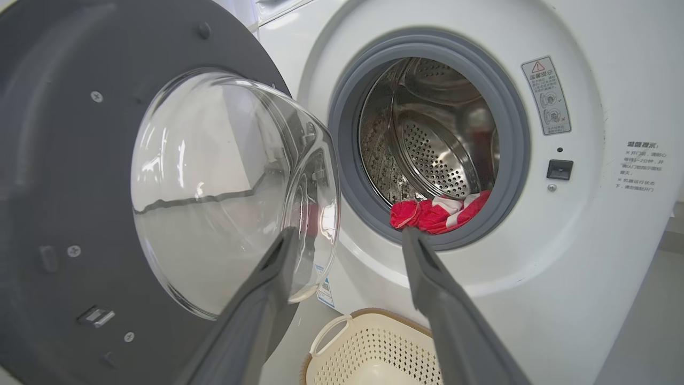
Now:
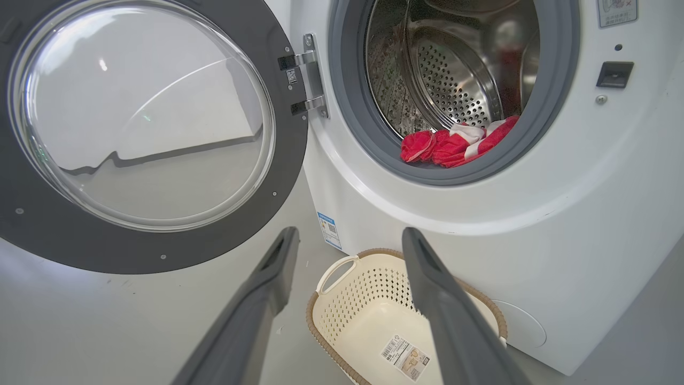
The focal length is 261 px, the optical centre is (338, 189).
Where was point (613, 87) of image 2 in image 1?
[560, 179]
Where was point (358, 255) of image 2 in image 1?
[351, 315]
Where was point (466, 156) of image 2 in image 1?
[447, 225]
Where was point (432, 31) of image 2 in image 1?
[414, 113]
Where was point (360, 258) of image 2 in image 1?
[354, 317]
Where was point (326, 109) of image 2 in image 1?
[326, 179]
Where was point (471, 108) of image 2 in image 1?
[451, 176]
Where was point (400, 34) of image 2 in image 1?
[387, 115]
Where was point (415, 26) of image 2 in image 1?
[400, 109]
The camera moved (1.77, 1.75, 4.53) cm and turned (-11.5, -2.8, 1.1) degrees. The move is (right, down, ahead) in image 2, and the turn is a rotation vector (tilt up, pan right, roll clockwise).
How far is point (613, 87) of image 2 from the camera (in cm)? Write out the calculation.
Match in image 1: (560, 179)
Lens distortion: too large to triangulate
Depth ≈ 21.2 cm
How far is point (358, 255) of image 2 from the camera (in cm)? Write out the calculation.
Match in image 1: (351, 315)
Lens distortion: small
Without the rotation = (351, 315) rotated by (11.5, 2.8, -1.1) degrees = (364, 255)
Parallax in x = 364 − 358 = 6 px, too small to triangulate
Depth ≈ 52.1 cm
